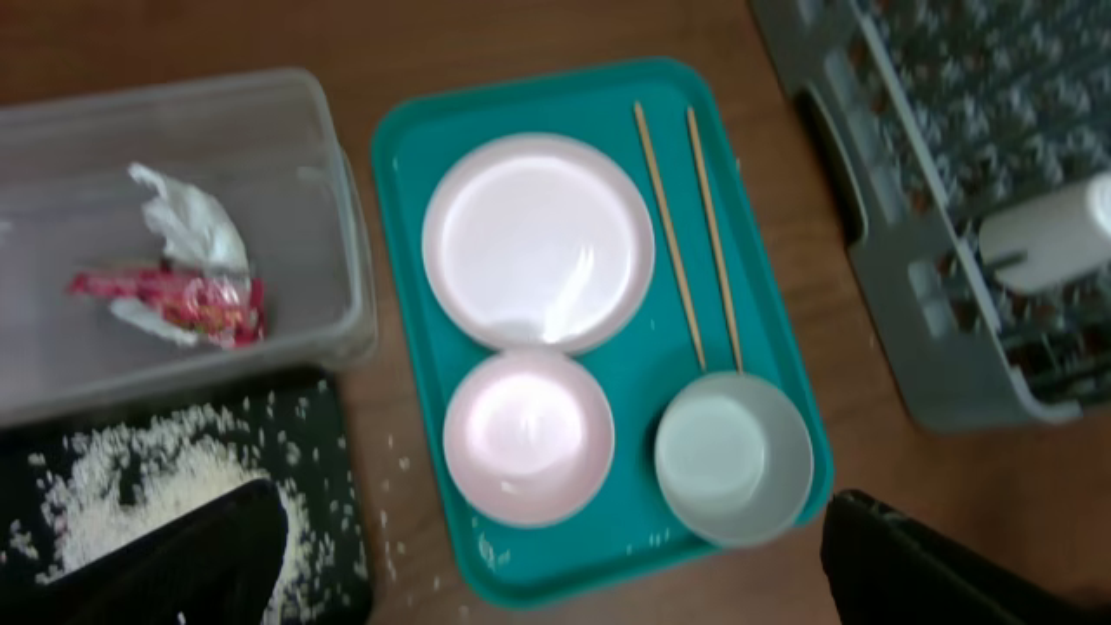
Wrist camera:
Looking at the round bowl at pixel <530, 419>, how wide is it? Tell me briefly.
12.0 cm wide.

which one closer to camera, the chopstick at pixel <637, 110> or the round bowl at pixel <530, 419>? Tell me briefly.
the round bowl

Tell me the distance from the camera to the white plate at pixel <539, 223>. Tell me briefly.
Looks like 47.1 cm.

